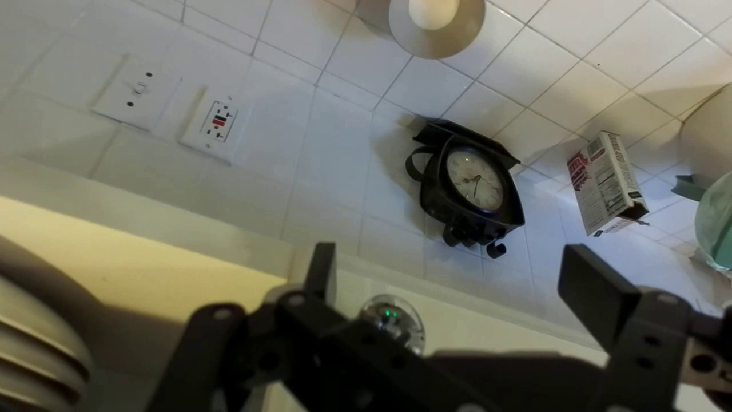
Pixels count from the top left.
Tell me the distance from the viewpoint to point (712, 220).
About 589 mm
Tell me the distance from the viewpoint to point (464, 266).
About 658 mm
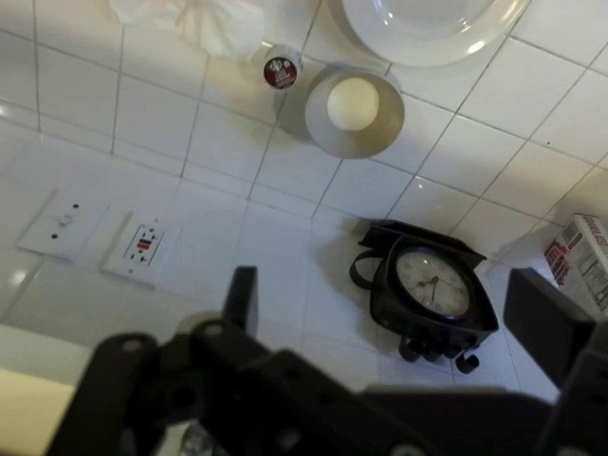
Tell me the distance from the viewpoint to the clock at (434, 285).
About 691 mm
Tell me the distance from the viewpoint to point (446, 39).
About 552 mm
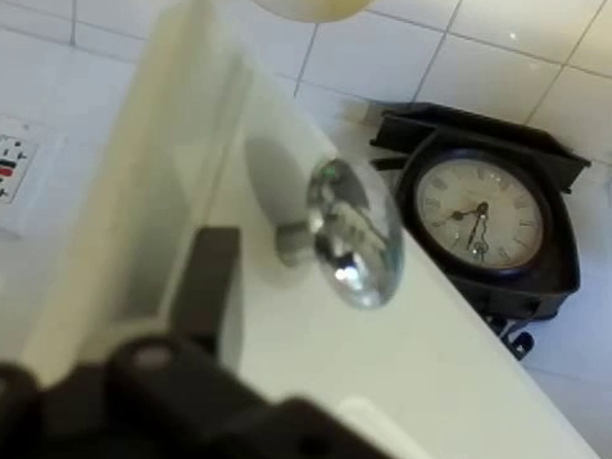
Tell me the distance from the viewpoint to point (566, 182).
About 897 mm
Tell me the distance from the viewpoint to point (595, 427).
About 807 mm
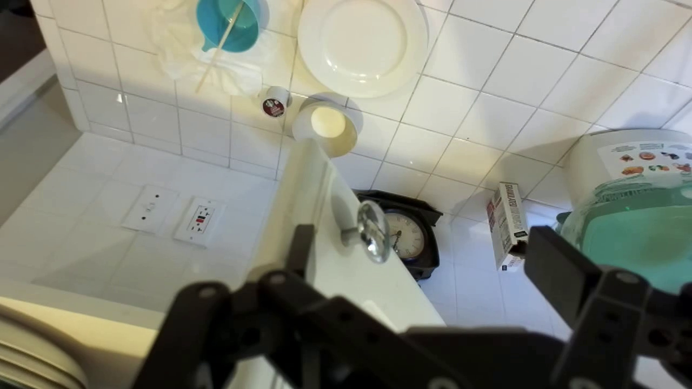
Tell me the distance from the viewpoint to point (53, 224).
About 751 mm
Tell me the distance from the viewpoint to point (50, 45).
About 743 mm
